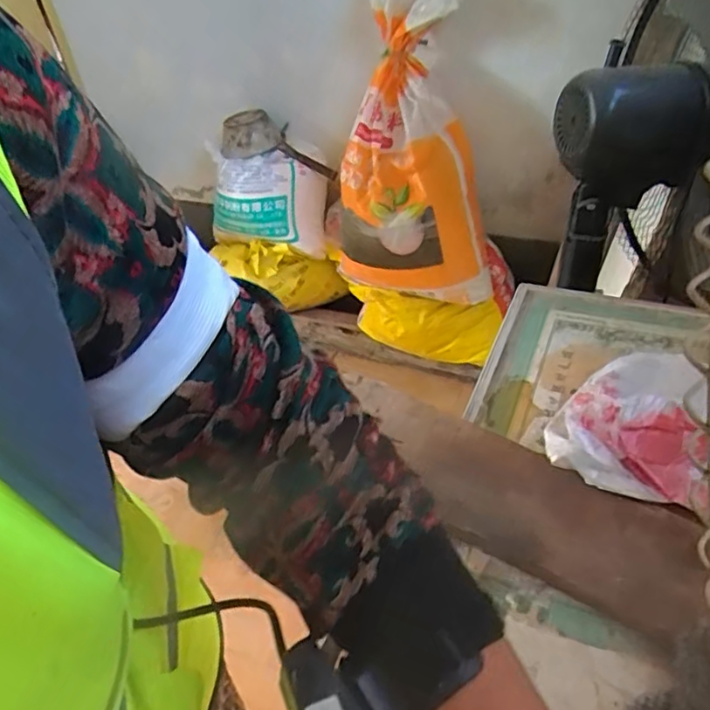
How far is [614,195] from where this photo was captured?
0.676 m

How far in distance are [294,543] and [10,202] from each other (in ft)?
0.631

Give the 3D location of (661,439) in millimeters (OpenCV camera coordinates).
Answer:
(233, 64, 463)

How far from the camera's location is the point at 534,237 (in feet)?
5.418

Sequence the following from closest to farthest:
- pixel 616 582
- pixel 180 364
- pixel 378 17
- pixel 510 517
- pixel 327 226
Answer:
1. pixel 180 364
2. pixel 616 582
3. pixel 510 517
4. pixel 378 17
5. pixel 327 226

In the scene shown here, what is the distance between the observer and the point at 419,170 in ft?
4.466

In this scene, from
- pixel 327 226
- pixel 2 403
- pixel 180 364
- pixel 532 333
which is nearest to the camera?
pixel 2 403

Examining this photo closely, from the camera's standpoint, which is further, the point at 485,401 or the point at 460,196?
the point at 460,196

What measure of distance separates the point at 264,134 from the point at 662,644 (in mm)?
1555

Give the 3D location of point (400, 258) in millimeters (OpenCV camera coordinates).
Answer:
(109, -231, 1460)

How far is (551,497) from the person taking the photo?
0.452 meters

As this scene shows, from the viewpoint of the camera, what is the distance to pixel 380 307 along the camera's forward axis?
1.547 metres

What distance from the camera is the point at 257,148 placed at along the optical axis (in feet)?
5.375

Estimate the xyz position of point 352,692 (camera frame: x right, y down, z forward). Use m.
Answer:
(-0.001, 0.147, 0.270)

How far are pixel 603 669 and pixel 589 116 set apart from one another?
0.460 metres

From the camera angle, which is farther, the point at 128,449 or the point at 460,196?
the point at 460,196

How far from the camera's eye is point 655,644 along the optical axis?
37.5 cm

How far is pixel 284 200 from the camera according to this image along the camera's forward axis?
1.658 meters

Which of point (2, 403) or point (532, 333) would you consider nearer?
point (2, 403)

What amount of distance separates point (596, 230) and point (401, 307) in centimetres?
86.7

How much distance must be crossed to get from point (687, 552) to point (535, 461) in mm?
116

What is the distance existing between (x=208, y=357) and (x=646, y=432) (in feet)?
1.178

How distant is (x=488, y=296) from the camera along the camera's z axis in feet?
5.002
